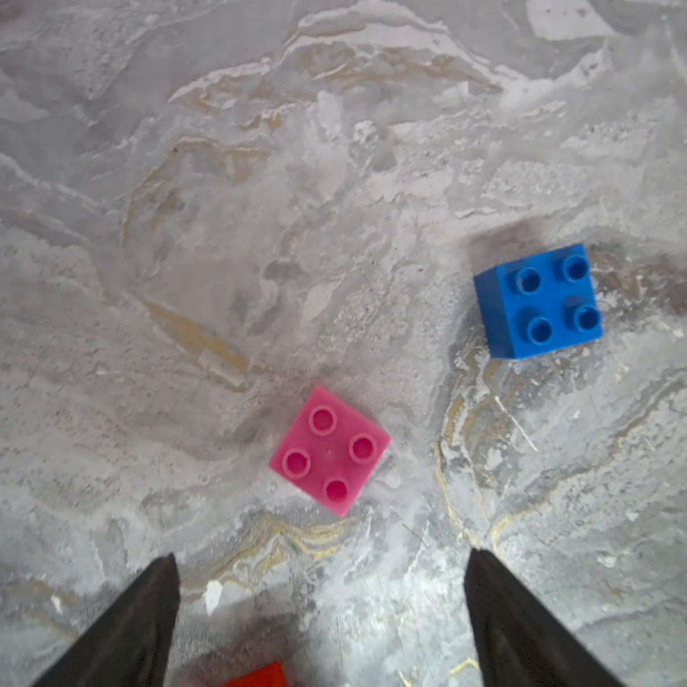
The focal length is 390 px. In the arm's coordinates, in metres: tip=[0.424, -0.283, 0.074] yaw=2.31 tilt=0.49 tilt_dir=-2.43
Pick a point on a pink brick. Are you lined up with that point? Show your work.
Pink brick: at (327, 456)
Spot straight below the gripper: (321, 511)
Error right in the picture ≈ 0.002 m
Error up in the picture ≈ 0.017 m
Picture right, in the arm's axes = (cos(yaw), sin(yaw)) = (cos(2.31), sin(2.31)) = (-0.674, 0.739)
Picture up, in the arm's axes = (-sin(yaw), cos(yaw)) = (-0.739, -0.674)
Move = error right × picture right + error up × picture up = 0.002 × (-0.674, 0.739) + 0.017 × (-0.739, -0.674) = (-0.014, -0.010) m
New position = tip + move = (0.424, -0.283) + (-0.014, -0.010) = (0.410, -0.293) m
Distance to move = √((-0.014)² + (-0.010)²) = 0.017 m
Lined up (within 0.02 m)? 0.017 < 0.02, so yes
